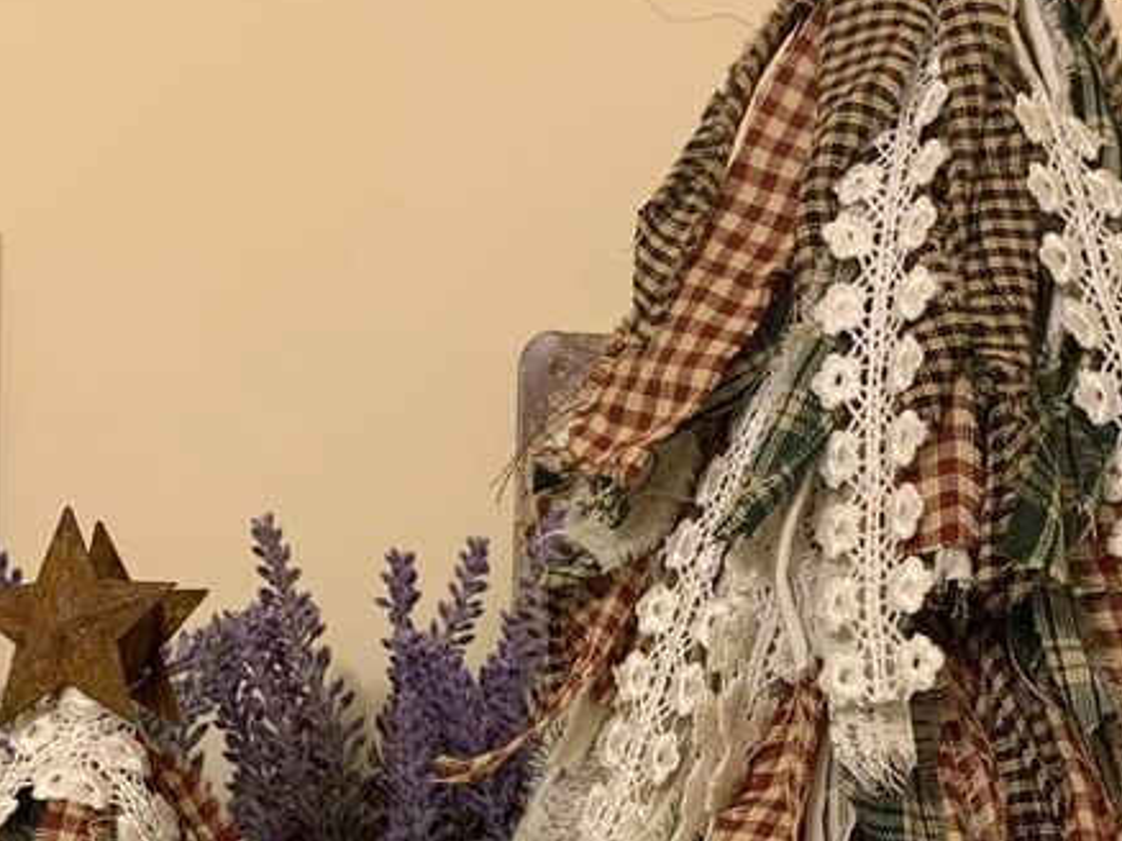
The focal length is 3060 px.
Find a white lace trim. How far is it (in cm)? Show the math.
Pixel: (879, 442)
Edge pixels: (864, 780), (931, 52)
Size in the image = √((931 - 864)² + (780 - 52)²) = 731 px
Real size ≈ 13.9 cm
Depth = focal length · real size / size in the image = 3060 · 13.9 / 731 = 58.2 cm
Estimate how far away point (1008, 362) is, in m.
0.583
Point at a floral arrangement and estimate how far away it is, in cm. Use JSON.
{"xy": [375, 798], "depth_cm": 74.8}
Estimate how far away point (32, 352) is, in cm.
79.0
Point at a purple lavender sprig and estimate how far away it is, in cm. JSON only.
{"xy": [290, 757], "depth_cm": 72.7}
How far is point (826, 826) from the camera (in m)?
0.599
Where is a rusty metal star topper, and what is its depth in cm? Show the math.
Pixel: (73, 626)
Edge pixels: (6, 721), (113, 552)
Size in the image = √((113 - 6)² + (721 - 552)²) = 200 px
Real size ≈ 4.1 cm
Depth = focal length · real size / size in the image = 3060 · 4.1 / 200 = 62.7 cm
